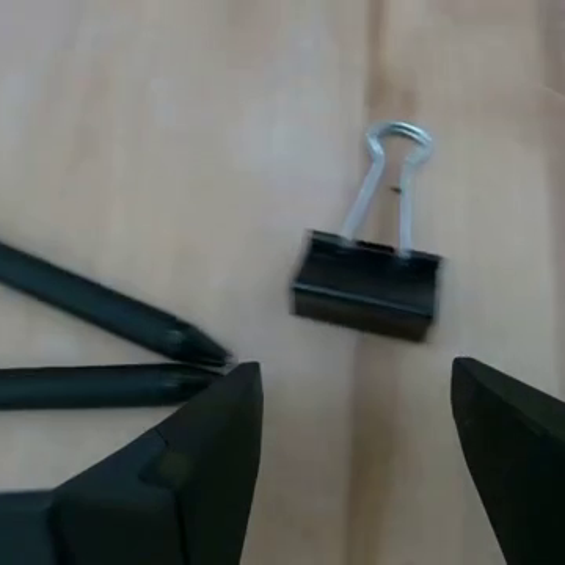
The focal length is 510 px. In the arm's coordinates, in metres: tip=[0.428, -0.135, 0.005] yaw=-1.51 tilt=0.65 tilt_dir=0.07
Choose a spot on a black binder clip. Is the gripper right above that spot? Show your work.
Black binder clip: at (368, 291)
Going straight down, the gripper lands at: (350, 380)
Error right in the image: about 0.004 m
Error up in the image: about 0.020 m
Image right, in the arm's axes = (cos(yaw), sin(yaw)) = (cos(-1.51), sin(-1.51)) = (0.061, -0.998)
Image up, in the arm's axes = (-sin(yaw), cos(yaw)) = (0.998, 0.061)
Move = error right * image right + error up * image up = 0.004 * (0.061, -0.998) + 0.020 * (0.998, 0.061) = (0.020, -0.003) m
Goal = tip + move = (0.428, -0.135) + (0.020, -0.003) = (0.448, -0.138) m
Distance to move = sqrt(0.020^2 + (-0.003)^2) = 0.02022 m
Lined up (within 0.02 m)? 0.02022 >= 0.02, so no
